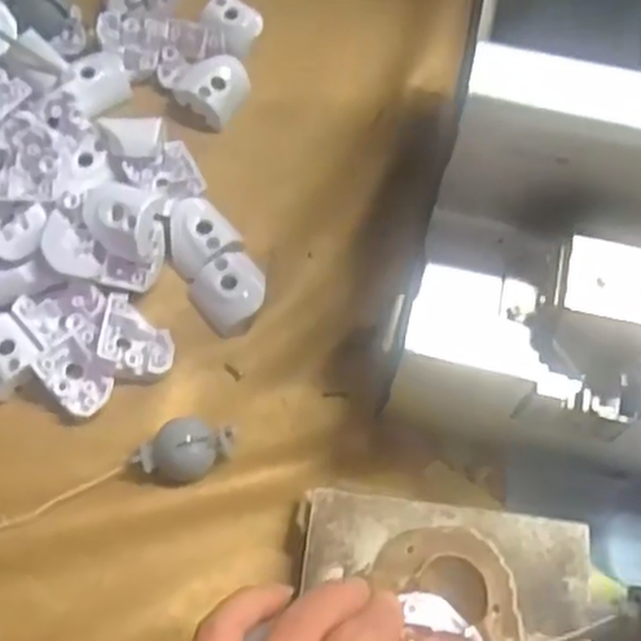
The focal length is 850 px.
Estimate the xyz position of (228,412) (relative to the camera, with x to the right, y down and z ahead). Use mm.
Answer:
(-38, 38, 355)

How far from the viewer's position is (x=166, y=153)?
402 millimetres

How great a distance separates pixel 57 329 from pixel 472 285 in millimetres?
177

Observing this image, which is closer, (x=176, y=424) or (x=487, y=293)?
(x=487, y=293)

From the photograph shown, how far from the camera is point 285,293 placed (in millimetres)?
381

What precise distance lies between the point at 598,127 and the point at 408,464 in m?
0.158

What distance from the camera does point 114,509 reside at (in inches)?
12.99

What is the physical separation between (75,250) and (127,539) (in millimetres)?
121

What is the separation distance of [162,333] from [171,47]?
0.160m

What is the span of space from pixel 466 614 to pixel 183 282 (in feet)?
0.605

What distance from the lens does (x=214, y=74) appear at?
16.45 inches

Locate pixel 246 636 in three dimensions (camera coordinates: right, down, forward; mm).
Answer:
(-23, 99, 267)

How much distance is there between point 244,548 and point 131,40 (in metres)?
0.268

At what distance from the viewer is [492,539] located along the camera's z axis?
31.5cm

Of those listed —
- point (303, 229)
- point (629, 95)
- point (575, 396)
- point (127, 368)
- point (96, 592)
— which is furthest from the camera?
point (303, 229)

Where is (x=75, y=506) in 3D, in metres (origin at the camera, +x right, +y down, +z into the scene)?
(-0.095, 0.072, 0.329)

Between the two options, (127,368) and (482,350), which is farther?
(127,368)

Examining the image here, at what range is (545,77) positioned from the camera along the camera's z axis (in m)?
0.258

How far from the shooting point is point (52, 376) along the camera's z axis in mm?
347

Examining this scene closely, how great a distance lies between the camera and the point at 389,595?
11.57 inches

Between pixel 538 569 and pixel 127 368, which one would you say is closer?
pixel 538 569

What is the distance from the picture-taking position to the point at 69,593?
0.318m

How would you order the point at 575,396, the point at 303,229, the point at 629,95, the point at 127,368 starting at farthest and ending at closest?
the point at 303,229 → the point at 127,368 → the point at 575,396 → the point at 629,95
